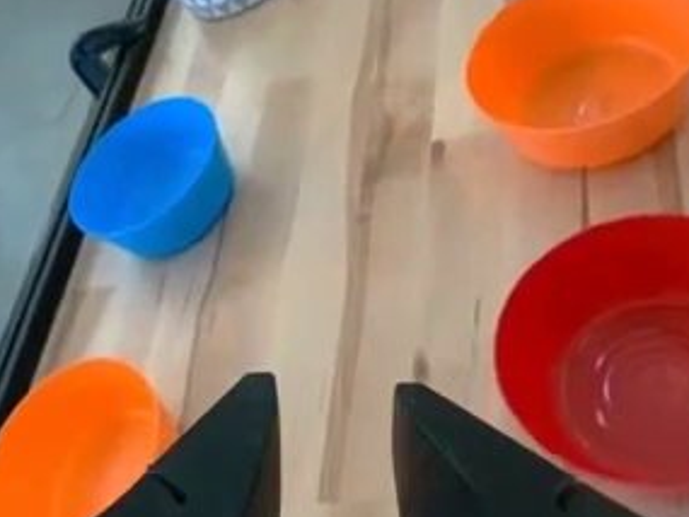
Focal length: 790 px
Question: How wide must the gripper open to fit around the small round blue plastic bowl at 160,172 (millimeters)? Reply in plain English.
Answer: Just about 111 mm.

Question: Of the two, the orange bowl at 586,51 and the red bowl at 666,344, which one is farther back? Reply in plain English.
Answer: Looks like the orange bowl.

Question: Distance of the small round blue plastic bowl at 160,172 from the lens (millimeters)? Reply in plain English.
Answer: Close to 577 mm.

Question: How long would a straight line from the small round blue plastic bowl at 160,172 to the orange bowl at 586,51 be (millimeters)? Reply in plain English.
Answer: It's about 296 mm.

